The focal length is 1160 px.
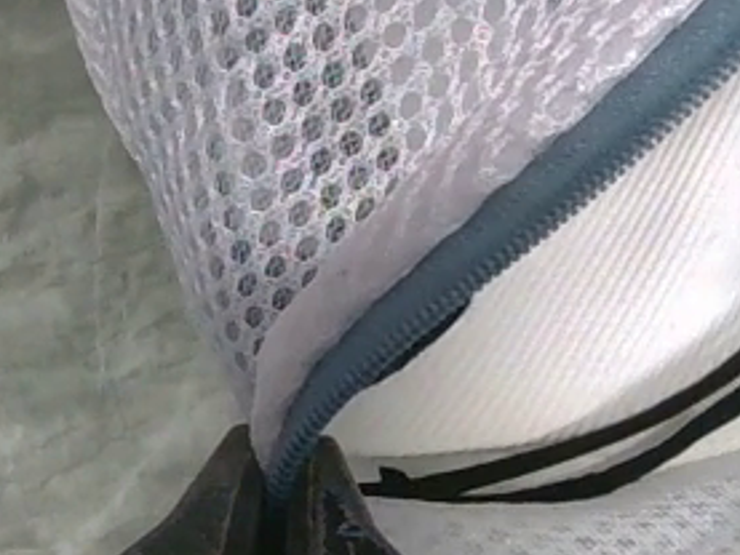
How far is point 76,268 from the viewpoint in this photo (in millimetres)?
201

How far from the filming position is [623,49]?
4.06 inches

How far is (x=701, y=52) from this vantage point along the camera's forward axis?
101mm

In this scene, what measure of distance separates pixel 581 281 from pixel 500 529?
4.0cm

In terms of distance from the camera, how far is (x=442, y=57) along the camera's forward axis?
0.114m

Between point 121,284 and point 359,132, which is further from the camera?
point 121,284

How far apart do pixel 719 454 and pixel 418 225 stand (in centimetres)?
8.7

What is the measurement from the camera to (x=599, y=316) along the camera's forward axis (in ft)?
0.574

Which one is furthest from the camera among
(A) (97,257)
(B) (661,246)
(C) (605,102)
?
(A) (97,257)

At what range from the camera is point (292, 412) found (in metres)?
0.121

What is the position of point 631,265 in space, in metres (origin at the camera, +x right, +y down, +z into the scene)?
(0.039, -0.002, 0.176)

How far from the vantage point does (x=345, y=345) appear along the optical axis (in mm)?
117

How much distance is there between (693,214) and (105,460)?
0.369 feet

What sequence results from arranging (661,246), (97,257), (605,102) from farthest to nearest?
(97,257)
(661,246)
(605,102)

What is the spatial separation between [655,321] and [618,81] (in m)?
0.081

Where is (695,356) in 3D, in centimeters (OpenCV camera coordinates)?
(5.0, 1.2, 18.0)

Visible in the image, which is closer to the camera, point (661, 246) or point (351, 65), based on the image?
point (351, 65)

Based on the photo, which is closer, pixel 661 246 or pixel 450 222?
pixel 450 222

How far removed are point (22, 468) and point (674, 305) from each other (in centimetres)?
11.7

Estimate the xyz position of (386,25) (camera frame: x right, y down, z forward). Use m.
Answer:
(0.002, -0.025, 0.116)

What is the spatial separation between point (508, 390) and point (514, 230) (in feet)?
0.229

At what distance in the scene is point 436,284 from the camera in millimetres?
111

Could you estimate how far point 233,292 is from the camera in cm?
12.7
